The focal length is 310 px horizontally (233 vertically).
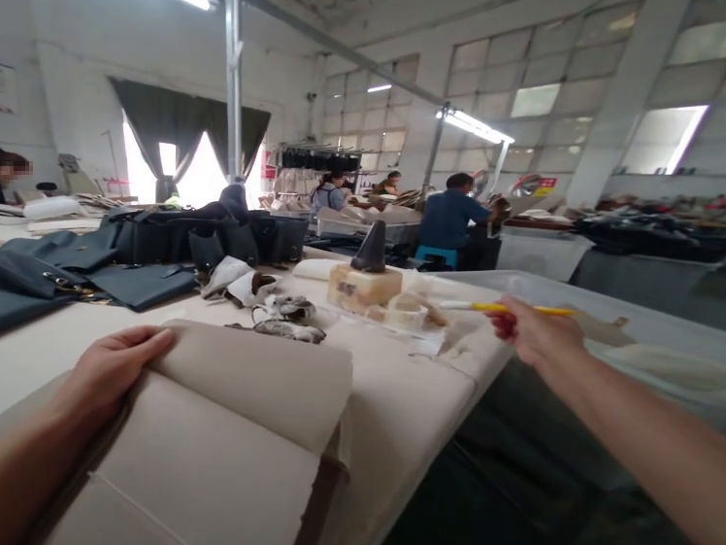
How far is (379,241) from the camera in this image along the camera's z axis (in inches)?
25.38

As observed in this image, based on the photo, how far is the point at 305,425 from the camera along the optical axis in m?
0.247

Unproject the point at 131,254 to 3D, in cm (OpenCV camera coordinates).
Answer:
(-65.1, -6.3, 74.9)

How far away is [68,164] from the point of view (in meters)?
3.245

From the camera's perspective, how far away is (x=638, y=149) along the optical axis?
31.344 ft

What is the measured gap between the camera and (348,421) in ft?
1.234

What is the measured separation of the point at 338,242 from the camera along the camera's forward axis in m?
1.477

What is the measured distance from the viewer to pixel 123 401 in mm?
224

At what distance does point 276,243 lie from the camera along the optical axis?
0.949 meters

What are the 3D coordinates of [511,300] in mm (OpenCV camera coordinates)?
(168, 42, 445)

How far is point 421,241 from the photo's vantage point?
3.321m

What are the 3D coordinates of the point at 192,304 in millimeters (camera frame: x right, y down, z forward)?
(-346, 91, 582)

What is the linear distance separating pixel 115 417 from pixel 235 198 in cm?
79.5
